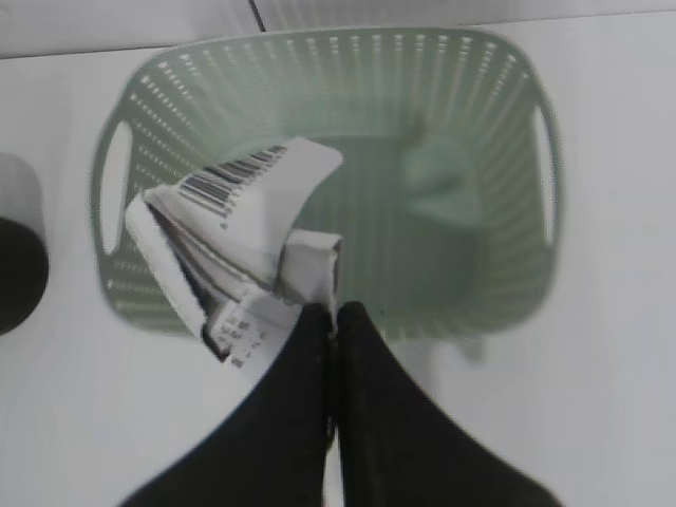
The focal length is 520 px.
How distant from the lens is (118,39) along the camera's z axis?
1.190 feet

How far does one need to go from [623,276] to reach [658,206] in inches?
1.84

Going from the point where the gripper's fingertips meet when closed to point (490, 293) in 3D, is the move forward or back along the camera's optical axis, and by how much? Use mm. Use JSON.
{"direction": "forward", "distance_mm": 169}

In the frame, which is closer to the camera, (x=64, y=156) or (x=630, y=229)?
(x=630, y=229)

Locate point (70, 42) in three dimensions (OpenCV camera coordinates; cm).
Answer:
(-18.9, -13.4, 36.7)

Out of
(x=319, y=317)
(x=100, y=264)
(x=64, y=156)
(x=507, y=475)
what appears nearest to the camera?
(x=507, y=475)

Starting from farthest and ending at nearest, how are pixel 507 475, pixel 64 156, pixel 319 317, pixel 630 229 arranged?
pixel 64 156
pixel 630 229
pixel 319 317
pixel 507 475

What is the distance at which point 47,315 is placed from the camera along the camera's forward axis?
325 millimetres

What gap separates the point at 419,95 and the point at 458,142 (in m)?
0.039

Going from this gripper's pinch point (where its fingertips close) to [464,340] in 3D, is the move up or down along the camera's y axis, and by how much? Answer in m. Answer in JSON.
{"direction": "down", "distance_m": 0.035}

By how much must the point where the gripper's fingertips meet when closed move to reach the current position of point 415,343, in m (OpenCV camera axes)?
(0.044, 0.038, 0.176)

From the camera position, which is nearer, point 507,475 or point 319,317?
point 507,475

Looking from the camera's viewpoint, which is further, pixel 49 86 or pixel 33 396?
pixel 49 86

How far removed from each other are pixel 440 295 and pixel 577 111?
14.1 cm

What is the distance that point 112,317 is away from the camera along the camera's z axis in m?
0.321

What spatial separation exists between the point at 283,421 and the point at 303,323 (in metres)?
0.033

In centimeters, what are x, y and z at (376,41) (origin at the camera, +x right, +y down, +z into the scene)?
(1.9, -10.1, 27.3)

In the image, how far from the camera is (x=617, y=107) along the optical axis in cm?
31.7

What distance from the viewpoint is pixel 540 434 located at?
27.9cm

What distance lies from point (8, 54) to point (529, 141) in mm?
366

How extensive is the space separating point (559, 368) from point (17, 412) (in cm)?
31.7

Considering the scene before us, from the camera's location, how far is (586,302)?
0.960 ft

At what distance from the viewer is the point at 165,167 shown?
0.296 metres

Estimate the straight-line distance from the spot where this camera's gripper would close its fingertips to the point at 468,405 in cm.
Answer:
19.3

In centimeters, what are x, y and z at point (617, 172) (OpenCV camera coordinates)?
(16.4, -3.6, 30.8)

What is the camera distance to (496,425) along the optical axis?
28.2cm

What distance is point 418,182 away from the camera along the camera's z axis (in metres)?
0.321
